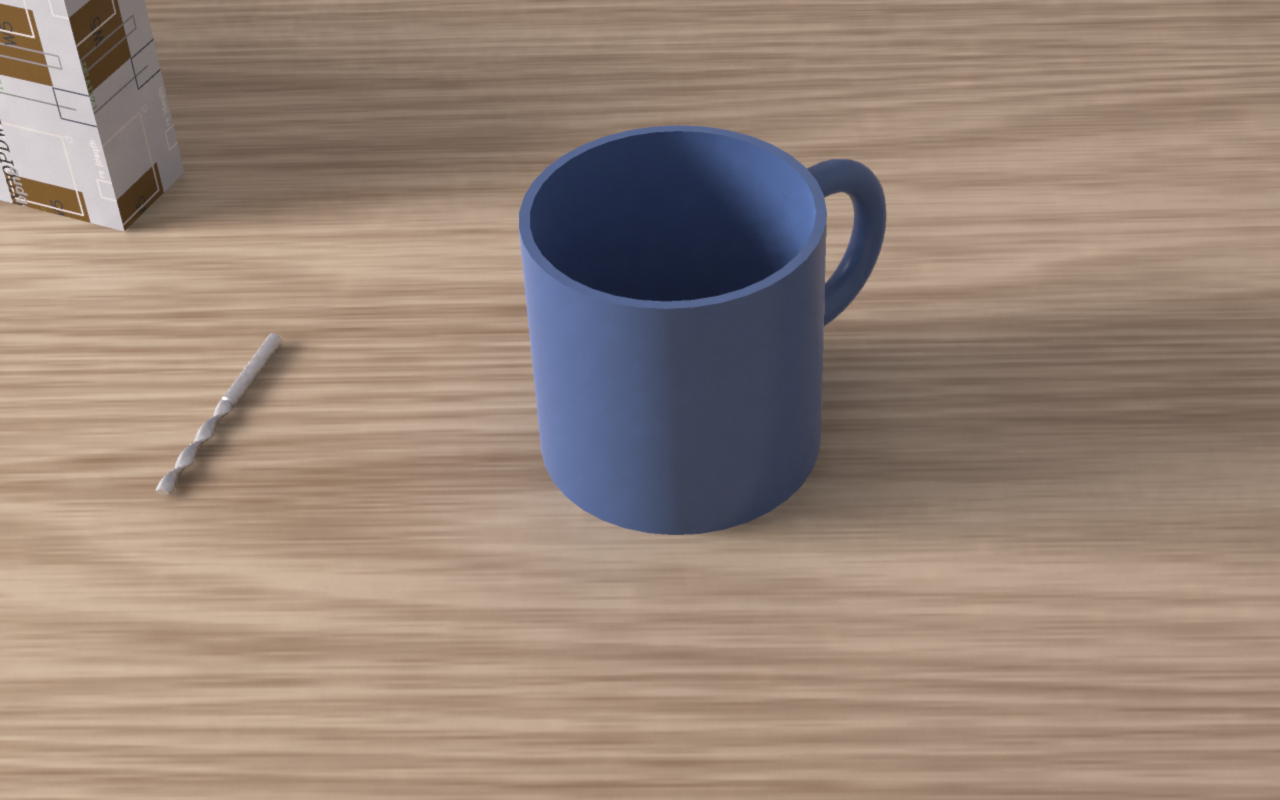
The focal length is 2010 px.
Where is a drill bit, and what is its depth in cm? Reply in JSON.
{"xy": [221, 411], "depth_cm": 61.7}
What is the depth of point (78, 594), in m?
0.57
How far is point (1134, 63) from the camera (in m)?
0.75
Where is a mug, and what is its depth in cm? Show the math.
Pixel: (687, 371)
Opposite edges: (628, 528), (724, 129)
Apparent size = sqrt((724 - 628)**2 + (528 - 129)**2) = 410 px
Physical size ~ 11.8 cm
Depth = focal length * physical size / apparent size = 2010 * 11.8 / 410 = 57.8 cm
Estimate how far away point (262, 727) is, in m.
0.53
